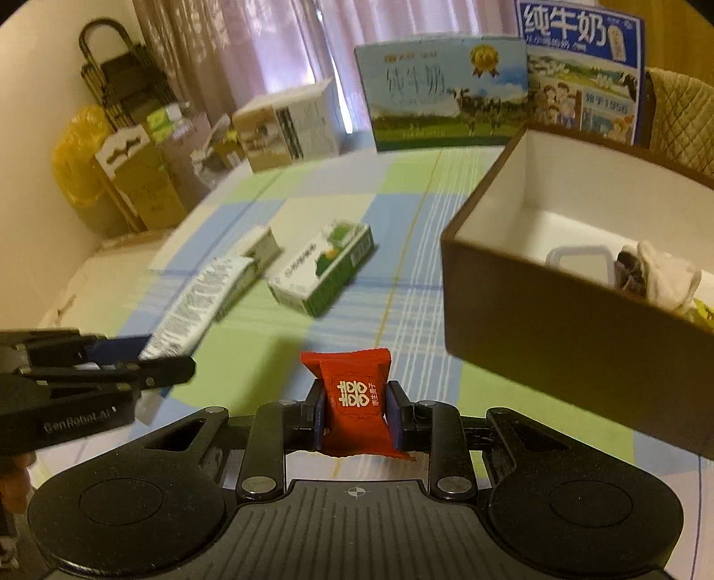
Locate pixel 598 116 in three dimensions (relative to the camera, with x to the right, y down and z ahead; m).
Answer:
(0.400, -0.317, 0.374)

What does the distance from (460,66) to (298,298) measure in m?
0.437

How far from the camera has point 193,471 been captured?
57mm

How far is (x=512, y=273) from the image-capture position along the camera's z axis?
0.550 ft

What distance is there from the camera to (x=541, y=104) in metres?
0.443

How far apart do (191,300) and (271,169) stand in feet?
1.555

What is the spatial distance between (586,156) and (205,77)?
185.5 centimetres

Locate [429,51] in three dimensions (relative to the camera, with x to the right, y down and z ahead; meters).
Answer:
(0.112, -0.396, 0.394)

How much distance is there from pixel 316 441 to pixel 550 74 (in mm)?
625

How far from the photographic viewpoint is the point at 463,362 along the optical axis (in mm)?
260

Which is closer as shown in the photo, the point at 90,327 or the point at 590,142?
the point at 590,142

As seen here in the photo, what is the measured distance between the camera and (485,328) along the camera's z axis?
215mm

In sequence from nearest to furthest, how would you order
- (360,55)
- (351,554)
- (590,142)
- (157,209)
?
(351,554) → (590,142) → (360,55) → (157,209)

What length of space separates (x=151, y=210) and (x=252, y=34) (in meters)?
0.969

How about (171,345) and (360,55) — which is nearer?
(171,345)

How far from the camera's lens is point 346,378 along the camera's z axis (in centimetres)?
13.1

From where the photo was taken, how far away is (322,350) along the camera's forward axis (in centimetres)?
30.0

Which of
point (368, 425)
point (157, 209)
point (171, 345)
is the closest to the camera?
point (368, 425)

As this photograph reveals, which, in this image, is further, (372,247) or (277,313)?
(372,247)

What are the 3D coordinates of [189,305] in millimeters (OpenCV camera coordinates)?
(-117, -2, 215)

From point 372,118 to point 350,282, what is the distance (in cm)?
33.6

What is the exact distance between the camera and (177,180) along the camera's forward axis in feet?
3.463

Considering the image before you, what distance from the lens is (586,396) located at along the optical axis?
0.193 m
